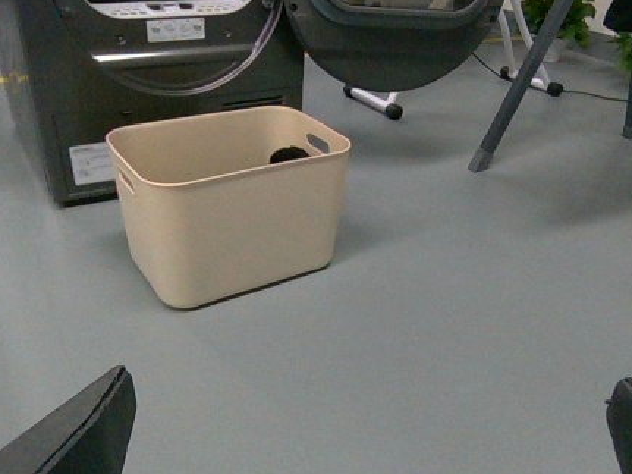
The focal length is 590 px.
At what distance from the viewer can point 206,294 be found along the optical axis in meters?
0.972

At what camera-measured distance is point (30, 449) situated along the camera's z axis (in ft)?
0.244

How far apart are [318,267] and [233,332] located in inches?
9.21

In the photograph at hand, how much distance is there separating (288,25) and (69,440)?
1.309m

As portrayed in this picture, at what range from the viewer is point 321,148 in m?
1.141

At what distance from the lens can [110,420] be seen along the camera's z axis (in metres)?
0.087

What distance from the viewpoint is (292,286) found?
1069 millimetres

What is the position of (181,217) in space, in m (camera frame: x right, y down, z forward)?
(-0.203, -0.028, 0.888)

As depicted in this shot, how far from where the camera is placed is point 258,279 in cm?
102.3

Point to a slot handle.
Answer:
(317, 146)

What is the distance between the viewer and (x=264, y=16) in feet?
4.141

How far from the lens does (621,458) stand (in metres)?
0.096

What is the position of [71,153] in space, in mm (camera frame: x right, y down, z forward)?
(-491, -167, 1185)
